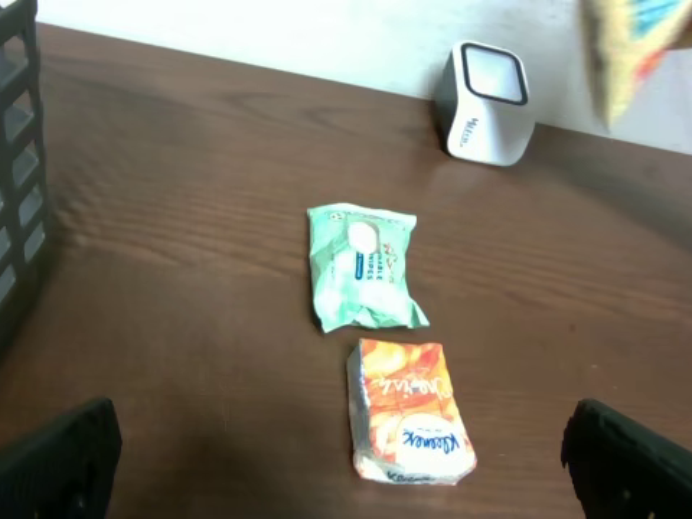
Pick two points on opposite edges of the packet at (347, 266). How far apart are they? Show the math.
Physical span ≈ 6.1 cm
Endpoints: (312, 269), (404, 263)
Apparent span = √((404 − 312)² + (269 − 263)²) = 92 px
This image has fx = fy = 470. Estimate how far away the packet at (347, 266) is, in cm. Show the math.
Distance from the camera = focal length × physical span ÷ apparent span = 470 × 6.1 ÷ 92 = 31.2 cm
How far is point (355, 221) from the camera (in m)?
0.331
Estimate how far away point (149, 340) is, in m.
0.259
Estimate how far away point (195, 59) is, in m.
0.523
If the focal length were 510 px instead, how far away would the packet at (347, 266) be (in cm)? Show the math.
Distance from the camera = focal length × physical span ÷ apparent span = 510 × 6.1 ÷ 92 = 33.8 cm
